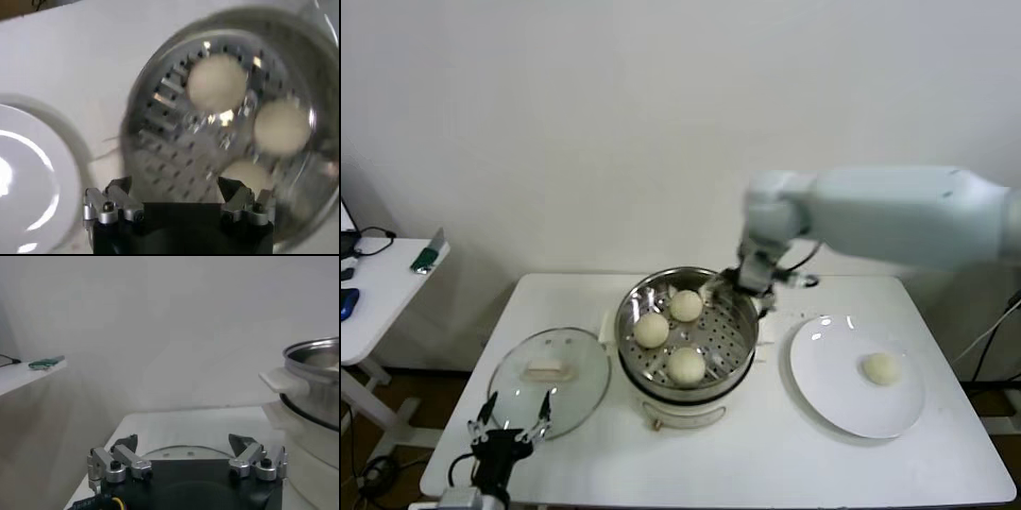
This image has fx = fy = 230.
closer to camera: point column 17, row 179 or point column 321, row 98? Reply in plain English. For point column 17, row 179 versus point column 321, row 98, closer to the camera is point column 321, row 98.
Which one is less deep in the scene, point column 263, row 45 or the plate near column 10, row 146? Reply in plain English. Between point column 263, row 45 and the plate near column 10, row 146, the lens is nearest to point column 263, row 45.
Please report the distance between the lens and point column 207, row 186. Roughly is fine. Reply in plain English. From the lens, point column 207, row 186 is about 336 mm away.
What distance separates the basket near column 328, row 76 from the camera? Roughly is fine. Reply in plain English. Looking through the camera, the basket near column 328, row 76 is about 299 mm away.
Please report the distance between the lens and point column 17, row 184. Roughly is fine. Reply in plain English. The distance from the camera to point column 17, row 184 is 427 mm.
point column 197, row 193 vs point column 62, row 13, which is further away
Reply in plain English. Between point column 197, row 193 and point column 62, row 13, the more distant from the lens is point column 62, row 13.
